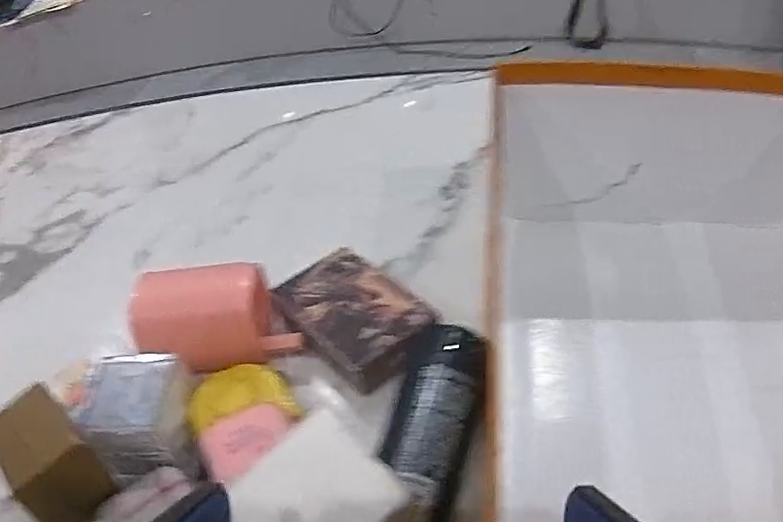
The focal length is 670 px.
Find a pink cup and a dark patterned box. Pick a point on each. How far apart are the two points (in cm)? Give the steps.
Pink cup: at (201, 314), depth ≈ 33.9 cm
Dark patterned box: at (354, 314), depth ≈ 35.7 cm
Difference in the image plane ≈ 7.9 cm
Depth difference = 35.7 - 33.9 = 1.8 cm
Straight-line distance = sqrt(difference in the image plane^2 + depth difference^2) = sqrt(7.9^2 + 1.8^2) = 8.1 cm
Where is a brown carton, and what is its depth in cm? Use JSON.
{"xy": [50, 460], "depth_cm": 26.9}
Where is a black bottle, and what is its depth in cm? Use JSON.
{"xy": [434, 424], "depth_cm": 29.3}
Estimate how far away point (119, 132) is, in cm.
63.2
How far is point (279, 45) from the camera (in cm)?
171.9
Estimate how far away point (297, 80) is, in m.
1.618
